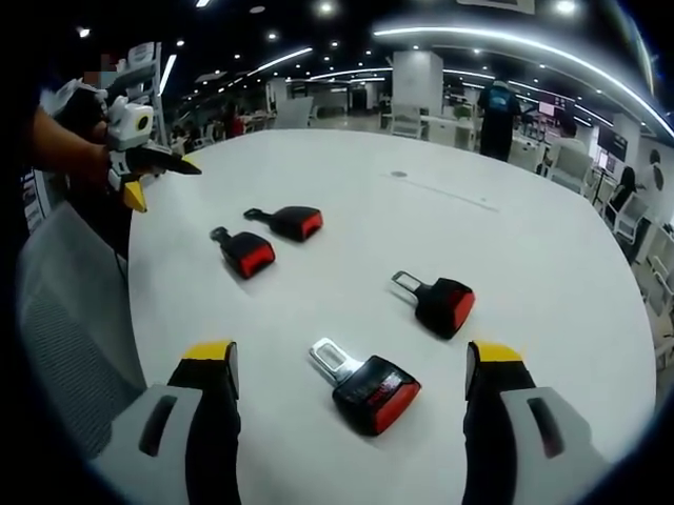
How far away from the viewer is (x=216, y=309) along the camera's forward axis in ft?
0.720

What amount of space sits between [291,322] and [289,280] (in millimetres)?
62

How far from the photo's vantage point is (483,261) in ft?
0.901

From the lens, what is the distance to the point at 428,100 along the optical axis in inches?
149.36

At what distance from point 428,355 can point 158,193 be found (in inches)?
39.40

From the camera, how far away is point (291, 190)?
0.493 meters

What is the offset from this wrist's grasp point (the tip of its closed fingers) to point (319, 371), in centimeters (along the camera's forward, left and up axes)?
(4.2, 2.5, -4.3)

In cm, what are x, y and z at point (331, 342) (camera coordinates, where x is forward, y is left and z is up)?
(19.0, 1.2, -8.5)

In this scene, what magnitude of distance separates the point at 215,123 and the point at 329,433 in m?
5.349

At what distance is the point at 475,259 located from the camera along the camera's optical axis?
28.0 cm

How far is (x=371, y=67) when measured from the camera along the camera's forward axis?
444.3 cm

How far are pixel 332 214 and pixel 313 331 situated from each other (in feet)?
0.785

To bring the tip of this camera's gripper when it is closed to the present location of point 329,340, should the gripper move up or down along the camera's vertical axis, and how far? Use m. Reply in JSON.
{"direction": "down", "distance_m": 0.023}

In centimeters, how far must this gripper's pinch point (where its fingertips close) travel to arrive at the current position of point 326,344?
7.0

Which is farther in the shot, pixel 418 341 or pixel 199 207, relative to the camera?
pixel 199 207

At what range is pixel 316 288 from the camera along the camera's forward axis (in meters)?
0.249

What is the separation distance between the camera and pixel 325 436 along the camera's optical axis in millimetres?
121

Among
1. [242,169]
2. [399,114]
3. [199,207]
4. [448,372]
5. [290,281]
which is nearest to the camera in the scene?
[448,372]

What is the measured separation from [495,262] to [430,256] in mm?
106

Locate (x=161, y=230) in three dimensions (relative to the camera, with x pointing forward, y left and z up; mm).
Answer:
(381, 416, 41)

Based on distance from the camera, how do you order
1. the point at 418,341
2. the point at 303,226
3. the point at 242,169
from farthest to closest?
the point at 242,169, the point at 303,226, the point at 418,341

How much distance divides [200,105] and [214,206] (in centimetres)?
643.8

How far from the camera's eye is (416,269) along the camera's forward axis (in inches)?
10.54

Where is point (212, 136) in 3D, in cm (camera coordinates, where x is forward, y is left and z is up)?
(376.6, 286.2, 244.9)

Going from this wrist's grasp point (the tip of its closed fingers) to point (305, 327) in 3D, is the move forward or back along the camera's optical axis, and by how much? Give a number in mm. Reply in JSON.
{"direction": "forward", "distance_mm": 80}

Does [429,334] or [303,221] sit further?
[303,221]

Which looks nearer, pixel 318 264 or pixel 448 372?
pixel 448 372
